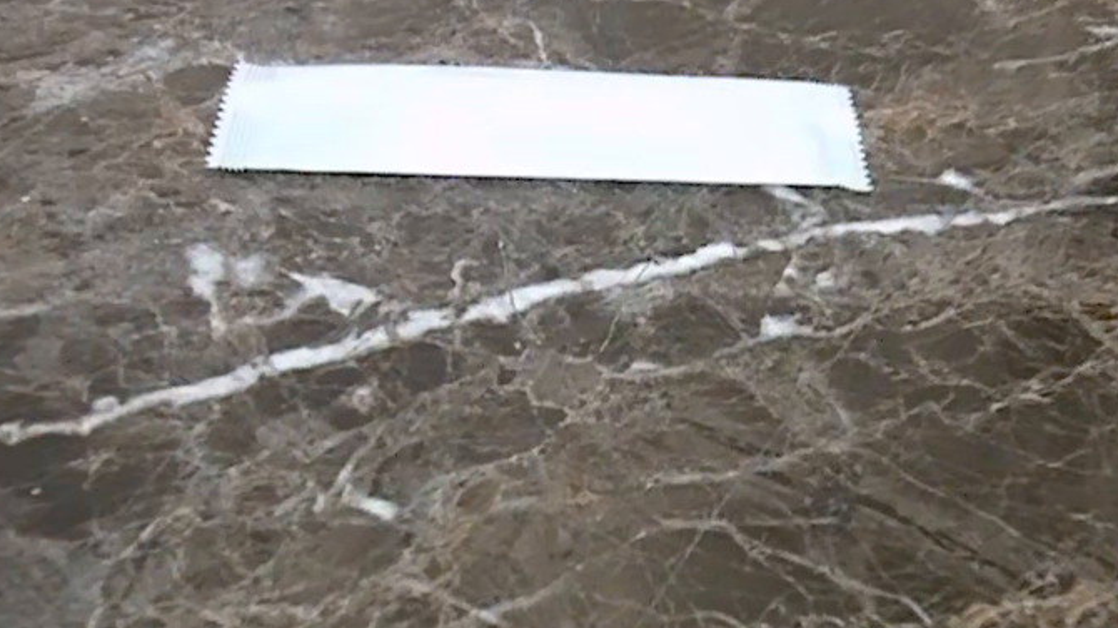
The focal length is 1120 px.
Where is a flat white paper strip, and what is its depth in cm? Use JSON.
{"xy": [541, 121], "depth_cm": 28.2}
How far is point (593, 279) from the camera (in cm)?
25.1
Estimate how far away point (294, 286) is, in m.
0.244
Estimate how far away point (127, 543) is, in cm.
20.2
